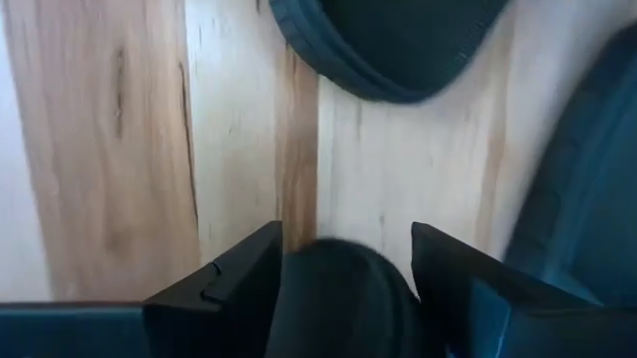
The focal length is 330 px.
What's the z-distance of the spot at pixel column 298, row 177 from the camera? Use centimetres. 12.3cm
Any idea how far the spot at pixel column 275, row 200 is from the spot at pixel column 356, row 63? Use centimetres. 5.5cm
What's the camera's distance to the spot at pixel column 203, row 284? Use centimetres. 6.5cm
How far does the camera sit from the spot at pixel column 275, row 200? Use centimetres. 12.1cm
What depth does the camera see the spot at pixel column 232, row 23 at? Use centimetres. 10.3cm
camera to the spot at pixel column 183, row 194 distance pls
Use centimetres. 10.9cm
